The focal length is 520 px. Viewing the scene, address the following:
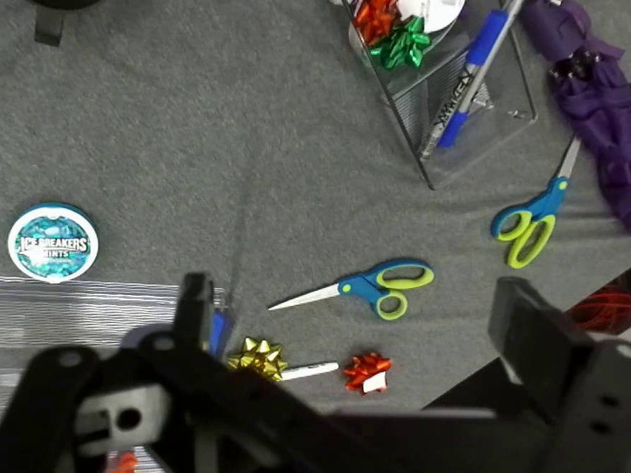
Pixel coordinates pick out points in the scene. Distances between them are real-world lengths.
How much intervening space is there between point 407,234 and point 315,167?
6.06 inches

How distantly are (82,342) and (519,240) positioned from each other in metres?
0.533

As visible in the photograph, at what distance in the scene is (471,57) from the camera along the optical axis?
507 mm

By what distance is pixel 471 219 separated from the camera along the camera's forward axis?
0.654m

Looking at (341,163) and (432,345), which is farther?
(432,345)

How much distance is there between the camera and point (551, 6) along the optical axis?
526 mm

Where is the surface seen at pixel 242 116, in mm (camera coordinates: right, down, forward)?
(-69, -112, 487)

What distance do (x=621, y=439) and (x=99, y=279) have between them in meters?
0.499

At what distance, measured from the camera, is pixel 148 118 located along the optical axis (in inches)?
17.97

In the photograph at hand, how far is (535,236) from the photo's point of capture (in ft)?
2.304

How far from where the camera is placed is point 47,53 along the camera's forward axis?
40.4 cm

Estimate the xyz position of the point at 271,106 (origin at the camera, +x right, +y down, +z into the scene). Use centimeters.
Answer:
(-4.2, -12.3, 49.3)

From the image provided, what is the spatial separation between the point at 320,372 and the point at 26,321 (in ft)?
1.171

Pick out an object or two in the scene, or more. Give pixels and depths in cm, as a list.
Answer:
- stairs [74,311]: 51.3 cm

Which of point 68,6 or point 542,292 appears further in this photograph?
point 542,292

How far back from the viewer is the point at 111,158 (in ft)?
1.509

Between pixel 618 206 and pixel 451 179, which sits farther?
pixel 618 206

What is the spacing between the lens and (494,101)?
0.583 meters
